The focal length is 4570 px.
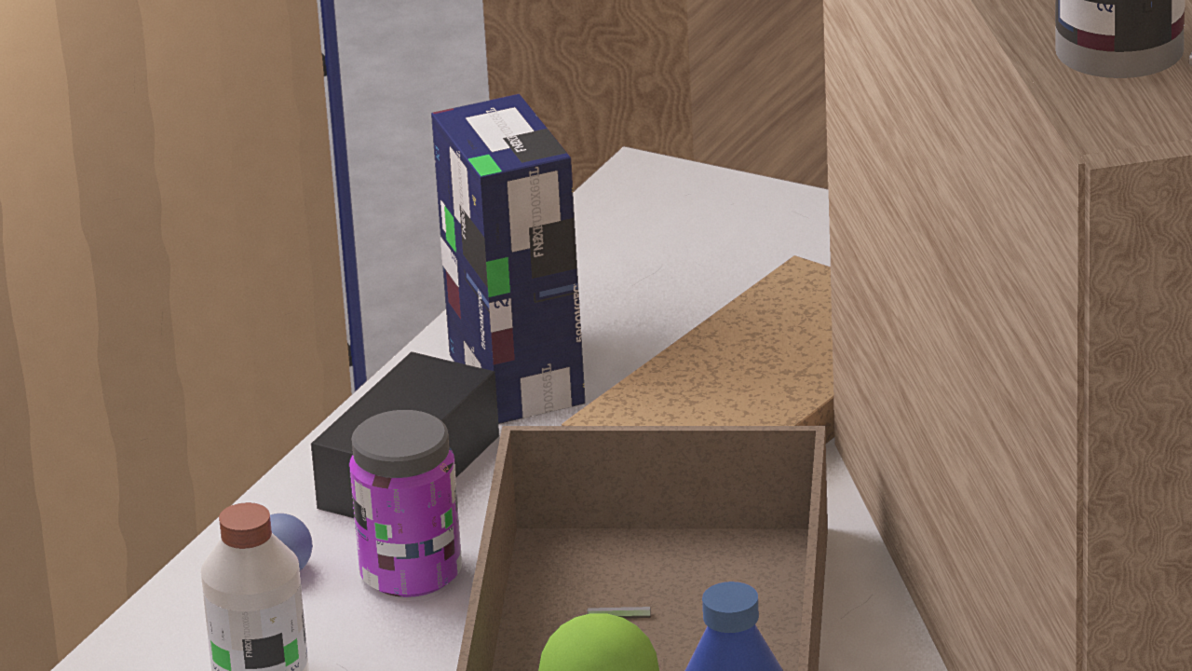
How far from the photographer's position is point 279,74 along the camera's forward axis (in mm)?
3369

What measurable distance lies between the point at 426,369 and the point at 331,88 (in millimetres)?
899

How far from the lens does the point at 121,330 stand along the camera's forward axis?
10.652 ft

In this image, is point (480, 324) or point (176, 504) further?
point (176, 504)

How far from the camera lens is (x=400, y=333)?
455.2 cm

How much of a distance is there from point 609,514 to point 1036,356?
51.8 cm

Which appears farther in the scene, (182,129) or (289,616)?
(182,129)

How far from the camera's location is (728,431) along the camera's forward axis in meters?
2.815

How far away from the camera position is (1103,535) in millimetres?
2361

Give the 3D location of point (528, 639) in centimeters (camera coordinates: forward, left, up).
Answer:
(275.5, 4.1, -18.3)

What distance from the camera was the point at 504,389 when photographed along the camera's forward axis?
9.732ft

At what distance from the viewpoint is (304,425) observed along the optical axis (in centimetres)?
350.9

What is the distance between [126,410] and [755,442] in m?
0.632

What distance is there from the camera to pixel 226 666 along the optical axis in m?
2.701

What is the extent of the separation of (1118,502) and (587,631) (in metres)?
0.396

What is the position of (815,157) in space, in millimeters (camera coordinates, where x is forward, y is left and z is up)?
(4490, -215, 175)

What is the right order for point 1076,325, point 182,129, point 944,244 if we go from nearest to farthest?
point 1076,325 < point 944,244 < point 182,129

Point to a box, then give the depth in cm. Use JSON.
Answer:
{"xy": [509, 253], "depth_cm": 292.0}
